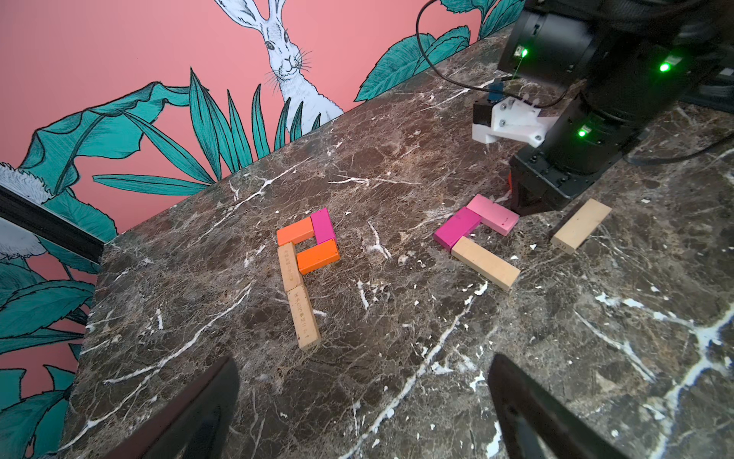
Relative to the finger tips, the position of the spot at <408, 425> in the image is lower.
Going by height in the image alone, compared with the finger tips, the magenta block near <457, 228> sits higher.
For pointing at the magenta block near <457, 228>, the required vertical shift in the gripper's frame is down.
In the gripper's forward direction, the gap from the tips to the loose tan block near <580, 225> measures 21.2 centimetres.
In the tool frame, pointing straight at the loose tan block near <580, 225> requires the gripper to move down.
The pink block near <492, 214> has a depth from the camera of 34.5 centimetres.
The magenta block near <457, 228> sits 28.5 centimetres from the gripper's fingertips.
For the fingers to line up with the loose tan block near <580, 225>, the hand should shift 26.5 centimetres to the right.
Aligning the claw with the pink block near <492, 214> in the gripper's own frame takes 17.7 centimetres to the right and 5.9 centimetres down.
